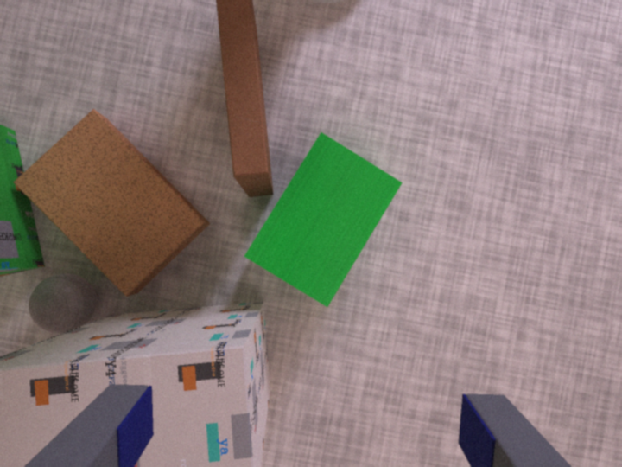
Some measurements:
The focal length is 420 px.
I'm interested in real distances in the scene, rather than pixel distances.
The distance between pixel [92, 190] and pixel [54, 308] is 79 mm.
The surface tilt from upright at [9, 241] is 0°.
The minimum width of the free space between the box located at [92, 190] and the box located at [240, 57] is 34 mm.
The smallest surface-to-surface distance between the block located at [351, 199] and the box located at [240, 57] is 10 mm.
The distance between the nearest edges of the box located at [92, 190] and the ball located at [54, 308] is 13 mm.
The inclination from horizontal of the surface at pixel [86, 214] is 0°.
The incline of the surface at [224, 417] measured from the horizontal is 0°.
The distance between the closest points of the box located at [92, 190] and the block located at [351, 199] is 38 mm.
